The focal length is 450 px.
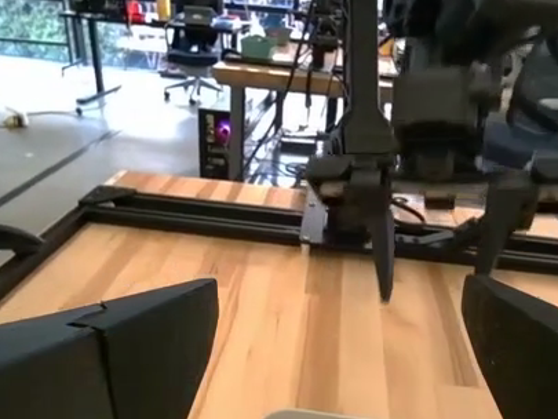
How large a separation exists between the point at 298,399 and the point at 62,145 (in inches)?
129.51

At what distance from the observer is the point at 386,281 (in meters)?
0.29

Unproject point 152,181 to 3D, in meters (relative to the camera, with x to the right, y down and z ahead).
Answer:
(-0.210, -0.047, 0.755)

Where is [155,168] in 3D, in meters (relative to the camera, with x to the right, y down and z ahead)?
(-0.805, -0.264, 2.959)

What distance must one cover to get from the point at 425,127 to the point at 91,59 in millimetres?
4652

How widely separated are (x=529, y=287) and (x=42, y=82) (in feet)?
15.84

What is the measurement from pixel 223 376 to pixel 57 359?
37.2cm

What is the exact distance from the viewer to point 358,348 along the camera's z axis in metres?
0.44

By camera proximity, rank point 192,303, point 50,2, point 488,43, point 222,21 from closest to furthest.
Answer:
point 192,303 < point 488,43 < point 222,21 < point 50,2

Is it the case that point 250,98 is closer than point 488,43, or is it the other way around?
point 488,43

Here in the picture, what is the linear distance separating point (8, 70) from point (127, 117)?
1.70 meters

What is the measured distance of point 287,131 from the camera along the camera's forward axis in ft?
9.61

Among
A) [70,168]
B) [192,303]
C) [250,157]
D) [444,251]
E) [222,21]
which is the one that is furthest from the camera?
[222,21]

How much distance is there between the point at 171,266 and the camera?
554 millimetres

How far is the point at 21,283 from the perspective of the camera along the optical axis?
1.663 ft

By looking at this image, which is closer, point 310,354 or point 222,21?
point 310,354

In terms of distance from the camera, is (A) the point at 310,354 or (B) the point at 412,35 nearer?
(B) the point at 412,35

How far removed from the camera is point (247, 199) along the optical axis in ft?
2.34

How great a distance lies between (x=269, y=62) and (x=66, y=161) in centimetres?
172.8

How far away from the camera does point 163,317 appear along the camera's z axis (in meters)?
0.08

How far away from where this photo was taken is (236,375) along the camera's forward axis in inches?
15.96

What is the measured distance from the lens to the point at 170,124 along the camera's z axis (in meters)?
3.81

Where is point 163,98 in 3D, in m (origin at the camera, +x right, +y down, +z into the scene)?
(-1.143, -1.100, 4.506)
